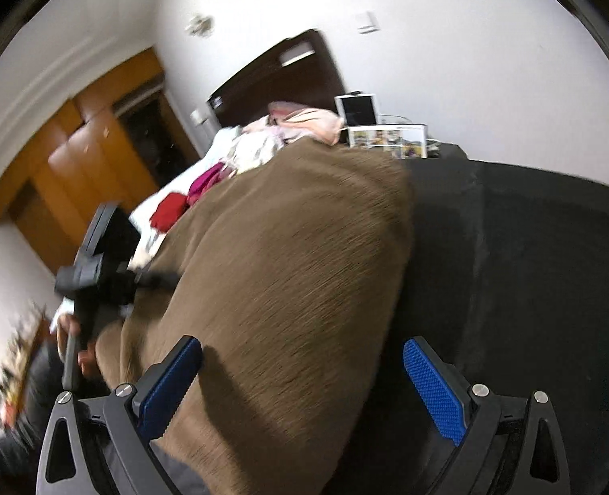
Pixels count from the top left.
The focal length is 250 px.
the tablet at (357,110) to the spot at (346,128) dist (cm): 11
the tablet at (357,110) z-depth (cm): 79
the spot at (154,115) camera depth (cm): 290
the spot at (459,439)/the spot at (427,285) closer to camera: spot at (459,439)
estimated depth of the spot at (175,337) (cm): 12
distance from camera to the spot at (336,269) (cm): 13
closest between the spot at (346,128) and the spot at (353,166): spot at (353,166)
